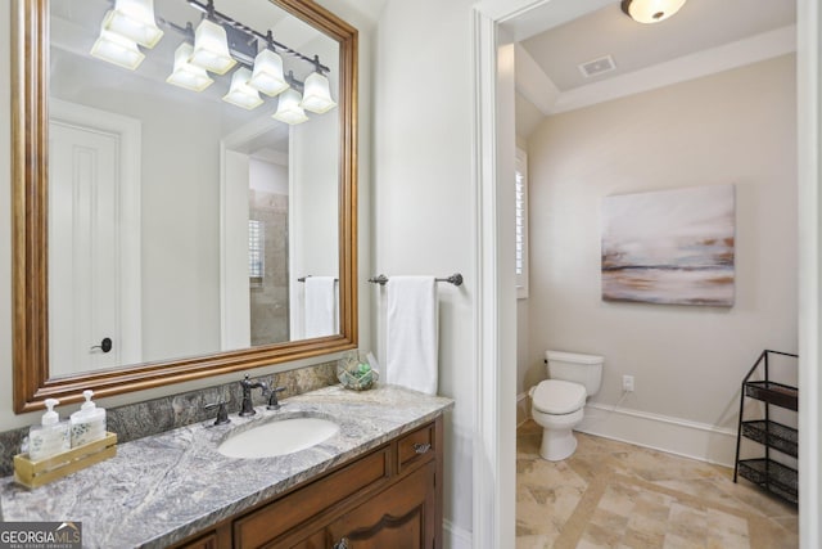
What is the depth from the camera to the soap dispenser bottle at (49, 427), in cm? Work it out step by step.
Edges: (48, 398), (48, 458)
Physical size across the view ≈ 13.7 cm
Size in pixels = 458 - 398 = 60 px
Focal length ≈ 380 px
Distance from the camera = focal length * physical size / size in pixels = 380 * 13.7 / 60 = 86.8 cm
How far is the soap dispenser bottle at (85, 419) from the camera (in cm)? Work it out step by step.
Edges: (85, 390), (88, 444)
Physical size across the view ≈ 13.3 cm
Size in pixels = sqrt((88 - 85)^2 + (444 - 390)^2) = 54 px
Distance from the camera = focal length * physical size / size in pixels = 380 * 13.3 / 54 = 93.6 cm
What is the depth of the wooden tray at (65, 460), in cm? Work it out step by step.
Edges: (13, 474), (117, 449)
Physical size across the view ≈ 24.4 cm
Size in pixels = sqrt((117 - 13)^2 + (474 - 449)^2) = 107 px
Distance from the camera = focal length * physical size / size in pixels = 380 * 24.4 / 107 = 86.7 cm
